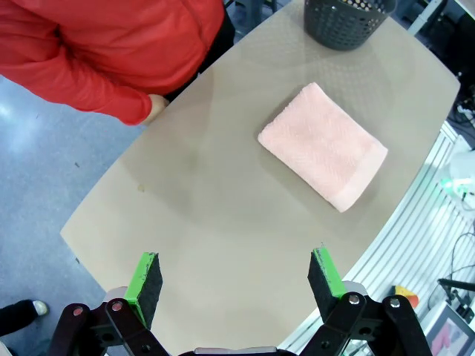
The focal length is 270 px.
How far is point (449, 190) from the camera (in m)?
0.726
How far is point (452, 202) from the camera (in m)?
0.728
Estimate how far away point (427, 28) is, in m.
1.689
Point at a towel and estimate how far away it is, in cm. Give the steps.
Pixel: (323, 145)
Edges: (283, 109), (367, 185)
Apparent size = √((367 − 283)² + (185 − 109)²) = 113 px
Physical size ≈ 24.9 cm
Distance from the camera = focal length × physical size / apparent size = 270 × 24.9 / 113 = 59.5 cm
